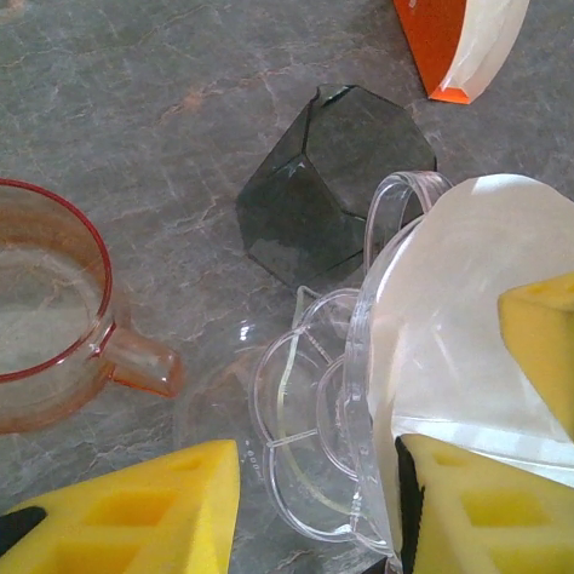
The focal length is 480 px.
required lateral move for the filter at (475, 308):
Right
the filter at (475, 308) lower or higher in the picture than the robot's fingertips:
Higher
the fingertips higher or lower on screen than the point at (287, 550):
Higher
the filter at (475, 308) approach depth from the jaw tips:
2 inches
